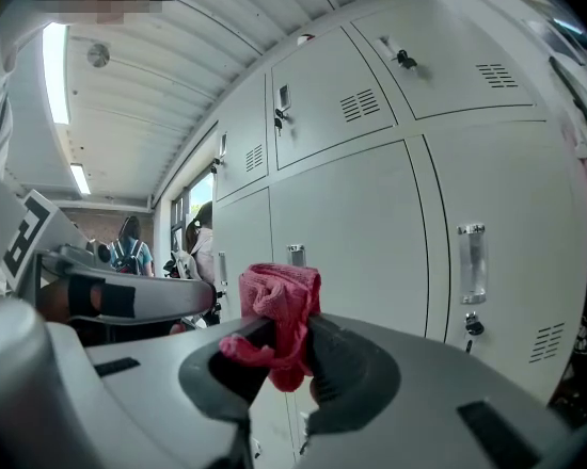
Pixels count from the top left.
Estimate the true distance between the spot at <344, 192> and the spot at <311, 157>. Answer in millimeters. A rough figure will do. Answer: 107 millimetres
need distance the spot at <168, 212> to the spot at <191, 209>
Answer in millimeters. A rough figure will do. Answer: 1162 millimetres
Depth reading at the spot at <358, 258>? Answer in millimeters. A rough figure will do. Answer: 250 millimetres
Report the depth value at the spot at <311, 157>. Answer in millimeters. A rough figure will do. Answer: 308 millimetres
Does the spot at <306, 205> sit beyond the 400 millimetres mark from the camera? Reply YES or NO. Answer: NO
